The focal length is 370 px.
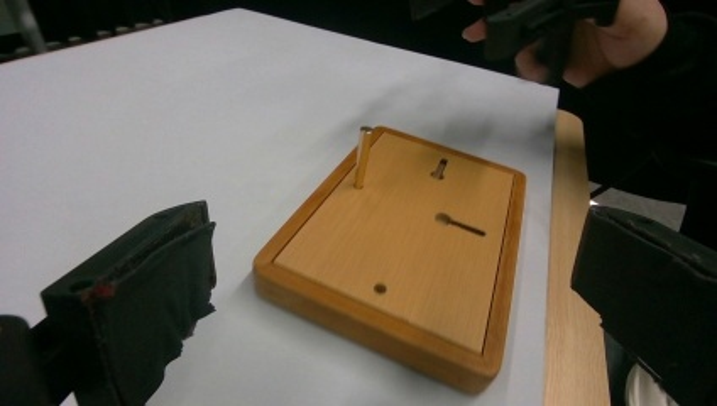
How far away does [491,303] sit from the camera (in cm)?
17.1

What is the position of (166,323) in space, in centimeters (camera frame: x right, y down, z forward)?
(-3.6, 2.3, 7.0)

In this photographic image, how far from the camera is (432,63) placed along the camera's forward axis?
0.494m

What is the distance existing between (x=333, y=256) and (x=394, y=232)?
0.038 m

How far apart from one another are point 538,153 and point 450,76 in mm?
177

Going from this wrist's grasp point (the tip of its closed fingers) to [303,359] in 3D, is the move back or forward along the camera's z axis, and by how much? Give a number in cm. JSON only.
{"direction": "forward", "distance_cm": 4.8}

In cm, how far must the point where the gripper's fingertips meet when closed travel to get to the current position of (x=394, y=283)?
6.8

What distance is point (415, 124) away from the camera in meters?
0.352

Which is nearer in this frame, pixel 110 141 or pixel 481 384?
pixel 481 384

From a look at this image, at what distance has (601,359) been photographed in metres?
0.184

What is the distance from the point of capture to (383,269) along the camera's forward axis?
0.178 metres

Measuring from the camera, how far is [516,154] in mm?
329

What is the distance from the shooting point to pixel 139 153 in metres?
0.264

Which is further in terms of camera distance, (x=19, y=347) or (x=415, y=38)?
(x=415, y=38)

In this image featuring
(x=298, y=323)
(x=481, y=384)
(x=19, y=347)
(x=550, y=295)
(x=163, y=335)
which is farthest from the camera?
(x=550, y=295)

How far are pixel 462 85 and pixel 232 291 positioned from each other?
37.5 cm

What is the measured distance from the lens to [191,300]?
0.078 metres

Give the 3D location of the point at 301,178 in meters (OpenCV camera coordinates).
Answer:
(-0.039, -0.017, 0.264)

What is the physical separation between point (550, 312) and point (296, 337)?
5.48 inches

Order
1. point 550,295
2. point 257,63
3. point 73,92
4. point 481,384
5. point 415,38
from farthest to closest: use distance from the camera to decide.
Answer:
point 415,38 > point 257,63 > point 73,92 > point 550,295 > point 481,384

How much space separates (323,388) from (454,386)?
0.056 meters

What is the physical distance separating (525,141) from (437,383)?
0.885 feet

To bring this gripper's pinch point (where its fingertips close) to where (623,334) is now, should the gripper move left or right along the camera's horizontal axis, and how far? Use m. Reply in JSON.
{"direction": "right", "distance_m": 0.046}

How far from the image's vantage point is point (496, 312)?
0.544 feet

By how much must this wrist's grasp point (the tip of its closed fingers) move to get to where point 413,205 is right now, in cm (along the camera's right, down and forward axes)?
(2.3, -0.5, 10.8)

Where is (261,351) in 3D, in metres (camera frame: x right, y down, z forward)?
(-0.042, 0.066, 0.161)

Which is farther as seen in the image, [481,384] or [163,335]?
[481,384]
